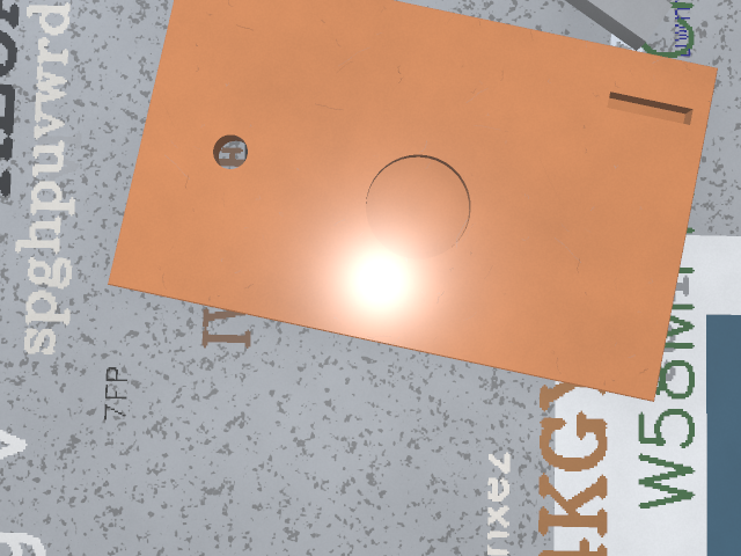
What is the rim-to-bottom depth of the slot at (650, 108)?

0.006 m

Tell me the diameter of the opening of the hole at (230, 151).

0.013 m

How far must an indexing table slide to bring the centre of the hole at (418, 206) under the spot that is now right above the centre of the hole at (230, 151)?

0.073 m

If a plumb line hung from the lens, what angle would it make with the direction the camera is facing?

3°

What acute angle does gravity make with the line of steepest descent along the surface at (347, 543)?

90°

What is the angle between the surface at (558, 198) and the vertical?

90°

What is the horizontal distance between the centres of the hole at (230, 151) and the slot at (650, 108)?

0.158 m

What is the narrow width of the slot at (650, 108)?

0.006 m

